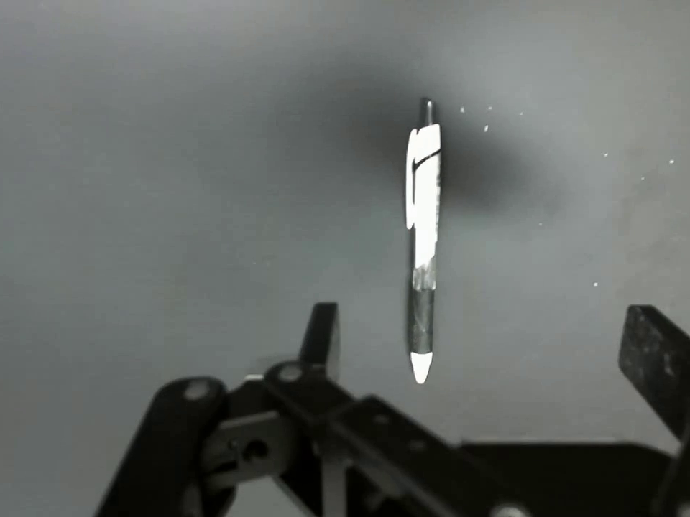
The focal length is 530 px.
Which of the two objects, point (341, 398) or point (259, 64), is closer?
point (341, 398)

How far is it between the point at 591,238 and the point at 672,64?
81 millimetres

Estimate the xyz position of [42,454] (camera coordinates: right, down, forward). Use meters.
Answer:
(-0.170, 0.111, 0.312)

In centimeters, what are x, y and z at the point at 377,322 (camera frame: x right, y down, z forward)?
(1.7, 3.3, 26.6)

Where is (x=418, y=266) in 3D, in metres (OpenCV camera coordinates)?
(0.035, 0.004, 0.249)

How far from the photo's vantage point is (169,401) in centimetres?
10.7

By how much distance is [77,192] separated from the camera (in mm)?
251

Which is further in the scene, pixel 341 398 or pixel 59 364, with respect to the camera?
pixel 59 364

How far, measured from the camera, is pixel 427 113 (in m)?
0.224

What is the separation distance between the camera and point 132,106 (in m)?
0.234

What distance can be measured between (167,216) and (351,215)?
8.5 cm

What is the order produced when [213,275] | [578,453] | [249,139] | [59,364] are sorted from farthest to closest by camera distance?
1. [59,364]
2. [213,275]
3. [249,139]
4. [578,453]

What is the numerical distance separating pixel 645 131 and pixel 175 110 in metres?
0.205

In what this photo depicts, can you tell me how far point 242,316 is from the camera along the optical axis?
0.885 feet

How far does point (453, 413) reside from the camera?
0.285 meters

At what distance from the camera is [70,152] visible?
24.4 centimetres

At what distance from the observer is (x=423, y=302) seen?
0.834 ft

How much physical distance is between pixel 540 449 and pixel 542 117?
0.559ft

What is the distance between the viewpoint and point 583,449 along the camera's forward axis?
0.091 m

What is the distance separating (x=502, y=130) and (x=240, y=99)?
114mm

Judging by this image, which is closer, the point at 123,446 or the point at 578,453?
the point at 578,453

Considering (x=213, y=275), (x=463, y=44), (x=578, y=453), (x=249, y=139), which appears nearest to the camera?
(x=578, y=453)

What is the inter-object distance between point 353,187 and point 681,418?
15.8cm
